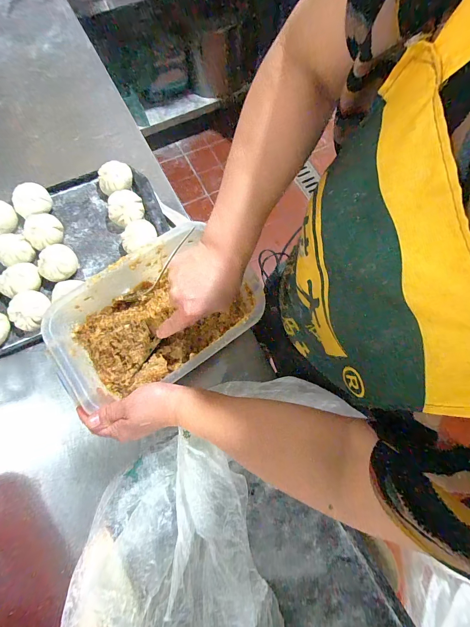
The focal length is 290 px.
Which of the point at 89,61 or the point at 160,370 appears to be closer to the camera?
the point at 160,370

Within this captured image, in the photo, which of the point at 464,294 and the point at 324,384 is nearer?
the point at 464,294

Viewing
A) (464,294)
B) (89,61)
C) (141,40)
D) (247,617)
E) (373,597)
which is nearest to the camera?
(464,294)

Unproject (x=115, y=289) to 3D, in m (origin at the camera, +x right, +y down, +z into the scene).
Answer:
(-0.184, -0.037, 0.452)

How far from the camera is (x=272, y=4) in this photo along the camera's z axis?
3.822 ft

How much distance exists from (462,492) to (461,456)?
19 mm

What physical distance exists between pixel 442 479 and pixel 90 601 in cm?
42.7

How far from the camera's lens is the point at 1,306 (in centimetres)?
54.8

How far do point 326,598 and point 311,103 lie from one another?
1.908ft

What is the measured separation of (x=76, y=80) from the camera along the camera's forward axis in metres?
0.729

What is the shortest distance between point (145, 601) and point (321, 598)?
0.227m

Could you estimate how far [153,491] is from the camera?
1.338 ft

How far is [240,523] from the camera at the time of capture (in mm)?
346

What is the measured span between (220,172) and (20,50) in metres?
0.925

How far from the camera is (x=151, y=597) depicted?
335 millimetres

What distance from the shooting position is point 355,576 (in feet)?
1.289

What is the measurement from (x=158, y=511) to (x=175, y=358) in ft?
0.653

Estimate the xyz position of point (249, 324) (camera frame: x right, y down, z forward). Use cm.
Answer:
(1.9, 1.5, 40.6)

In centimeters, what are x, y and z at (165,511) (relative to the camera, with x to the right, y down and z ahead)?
(-9.1, 25.7, 38.1)

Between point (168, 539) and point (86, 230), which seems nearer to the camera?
point (168, 539)

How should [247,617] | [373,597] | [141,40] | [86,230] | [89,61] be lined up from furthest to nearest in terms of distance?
[141,40] > [89,61] > [86,230] > [373,597] > [247,617]

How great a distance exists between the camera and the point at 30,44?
723 millimetres

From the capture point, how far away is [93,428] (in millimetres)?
341
